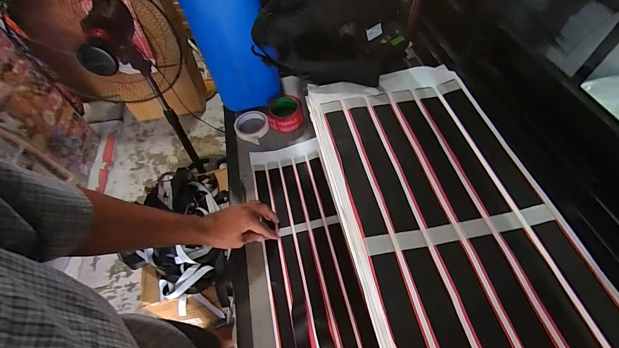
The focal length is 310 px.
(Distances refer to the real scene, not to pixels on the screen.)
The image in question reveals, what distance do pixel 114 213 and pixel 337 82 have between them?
0.39m

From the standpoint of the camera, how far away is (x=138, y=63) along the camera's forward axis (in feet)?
3.81

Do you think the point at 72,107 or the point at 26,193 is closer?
the point at 26,193

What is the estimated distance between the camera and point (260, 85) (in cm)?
85.0

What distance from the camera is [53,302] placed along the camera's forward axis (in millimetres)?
283

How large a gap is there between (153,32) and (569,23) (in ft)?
3.66

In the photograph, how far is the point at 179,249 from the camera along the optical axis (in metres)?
1.01

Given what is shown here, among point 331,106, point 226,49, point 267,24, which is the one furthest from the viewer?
point 226,49

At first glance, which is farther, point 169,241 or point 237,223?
point 237,223

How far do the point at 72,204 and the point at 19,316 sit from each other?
0.526 feet

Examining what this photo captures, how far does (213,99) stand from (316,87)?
6.584 feet

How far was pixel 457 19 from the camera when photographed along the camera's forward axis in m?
0.43

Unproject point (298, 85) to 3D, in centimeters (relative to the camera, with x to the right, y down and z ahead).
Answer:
(-3.6, -27.8, 96.3)

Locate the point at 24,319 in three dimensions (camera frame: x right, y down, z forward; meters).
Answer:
(-0.218, 0.111, 0.233)

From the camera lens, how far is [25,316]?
9.26 inches

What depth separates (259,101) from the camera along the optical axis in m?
0.90

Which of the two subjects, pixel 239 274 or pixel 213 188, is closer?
pixel 239 274

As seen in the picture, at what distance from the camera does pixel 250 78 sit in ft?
2.74

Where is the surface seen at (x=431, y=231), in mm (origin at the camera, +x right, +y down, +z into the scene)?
(125, 59, 315)

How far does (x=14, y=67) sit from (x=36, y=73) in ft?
0.45

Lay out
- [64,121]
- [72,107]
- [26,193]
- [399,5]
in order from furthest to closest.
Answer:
[72,107] > [64,121] > [399,5] > [26,193]

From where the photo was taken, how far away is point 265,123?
851mm

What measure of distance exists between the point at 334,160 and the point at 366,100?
11.3 cm
